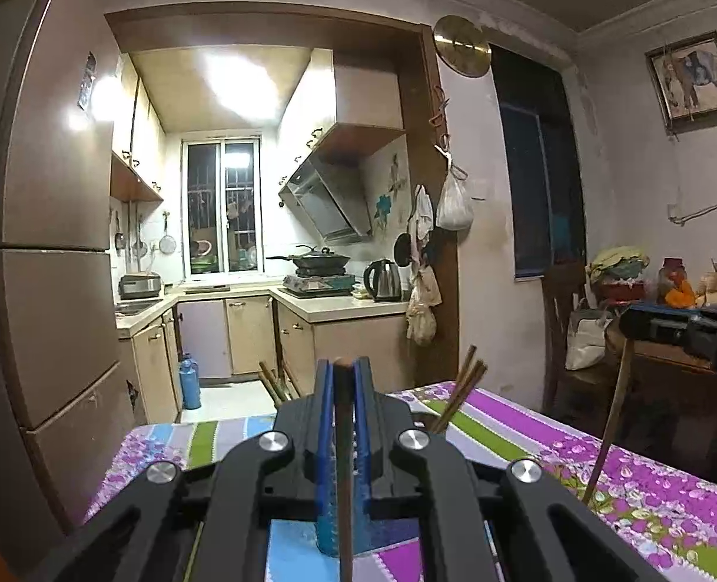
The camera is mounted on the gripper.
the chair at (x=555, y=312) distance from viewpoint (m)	1.69
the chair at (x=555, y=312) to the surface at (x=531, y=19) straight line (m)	1.79
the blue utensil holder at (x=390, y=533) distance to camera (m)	0.33
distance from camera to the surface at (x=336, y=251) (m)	2.93
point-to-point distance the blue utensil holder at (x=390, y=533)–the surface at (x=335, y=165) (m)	2.15
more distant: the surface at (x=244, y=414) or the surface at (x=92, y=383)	surface at (x=244, y=414)
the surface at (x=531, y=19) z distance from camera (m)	1.57
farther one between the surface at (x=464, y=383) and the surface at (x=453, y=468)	surface at (x=464, y=383)
